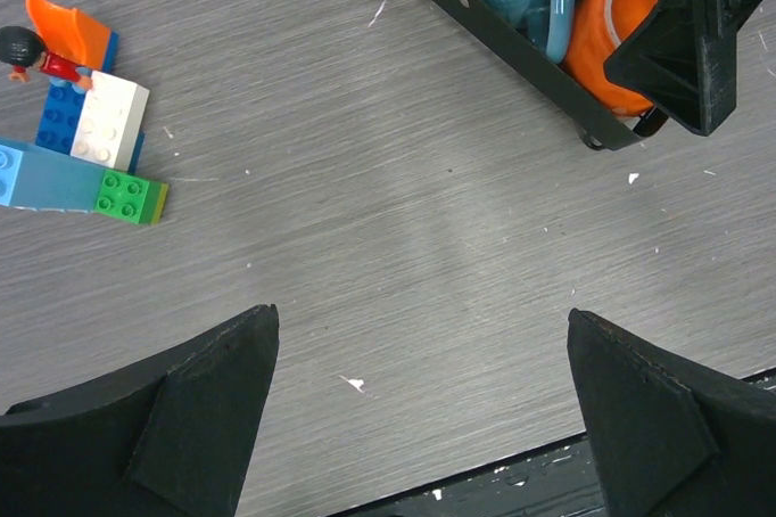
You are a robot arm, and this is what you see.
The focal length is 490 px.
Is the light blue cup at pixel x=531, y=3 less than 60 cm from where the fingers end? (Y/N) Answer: Y
